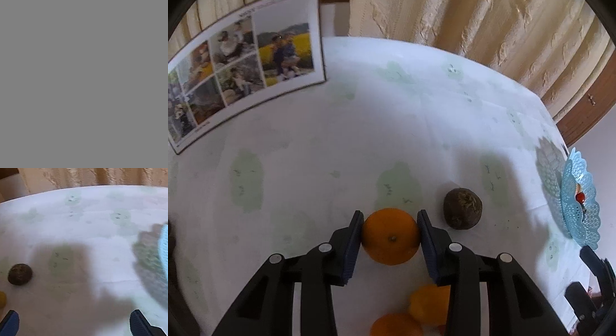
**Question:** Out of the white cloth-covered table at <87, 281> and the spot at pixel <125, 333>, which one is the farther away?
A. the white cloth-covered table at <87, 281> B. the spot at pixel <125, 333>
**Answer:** A

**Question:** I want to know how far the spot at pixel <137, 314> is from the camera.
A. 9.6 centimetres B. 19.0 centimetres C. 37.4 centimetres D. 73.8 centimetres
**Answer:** A

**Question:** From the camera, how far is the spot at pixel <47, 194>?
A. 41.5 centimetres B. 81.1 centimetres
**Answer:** A

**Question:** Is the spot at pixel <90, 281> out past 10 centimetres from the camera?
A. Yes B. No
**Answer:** A

